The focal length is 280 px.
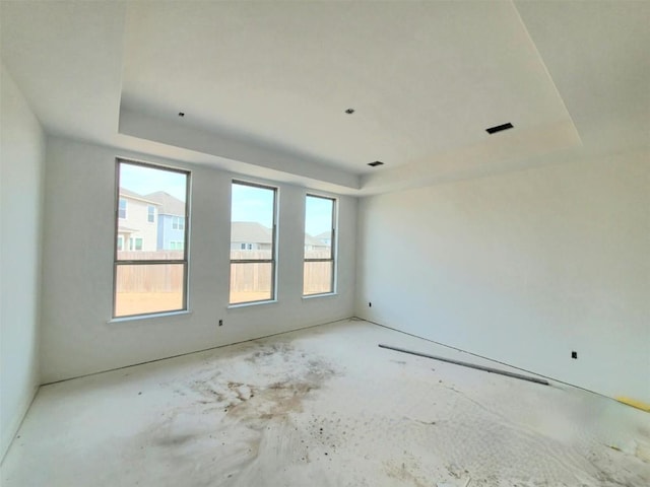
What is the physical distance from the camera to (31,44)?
1.58 metres

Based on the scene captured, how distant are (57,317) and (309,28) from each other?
3.75 m

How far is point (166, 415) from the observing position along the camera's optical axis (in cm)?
248

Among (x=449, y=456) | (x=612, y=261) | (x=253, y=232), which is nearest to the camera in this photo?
(x=449, y=456)

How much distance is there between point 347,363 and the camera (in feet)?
12.2

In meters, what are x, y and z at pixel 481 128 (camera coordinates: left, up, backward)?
(-1.77, 1.30, -3.15)

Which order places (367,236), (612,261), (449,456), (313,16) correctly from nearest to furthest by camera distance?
(313,16) → (449,456) → (612,261) → (367,236)

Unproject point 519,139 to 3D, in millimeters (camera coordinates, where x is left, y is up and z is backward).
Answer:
(-2289, 1225, -3287)

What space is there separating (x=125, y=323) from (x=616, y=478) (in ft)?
15.5

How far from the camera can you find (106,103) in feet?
7.55

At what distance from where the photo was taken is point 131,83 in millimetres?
2451

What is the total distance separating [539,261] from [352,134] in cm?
290

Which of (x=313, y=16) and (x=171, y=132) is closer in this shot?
(x=313, y=16)

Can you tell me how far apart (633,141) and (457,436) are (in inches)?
129

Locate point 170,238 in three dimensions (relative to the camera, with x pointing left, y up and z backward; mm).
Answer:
(2135, 63, -3850)

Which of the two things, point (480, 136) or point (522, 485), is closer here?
point (522, 485)

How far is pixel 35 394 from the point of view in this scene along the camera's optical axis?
8.87ft

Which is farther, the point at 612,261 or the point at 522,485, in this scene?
the point at 612,261

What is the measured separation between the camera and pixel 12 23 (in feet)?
4.70

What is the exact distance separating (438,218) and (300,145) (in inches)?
102

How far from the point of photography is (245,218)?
4.54 metres

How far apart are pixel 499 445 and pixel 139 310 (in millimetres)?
4089

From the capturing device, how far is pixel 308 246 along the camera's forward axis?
543 cm
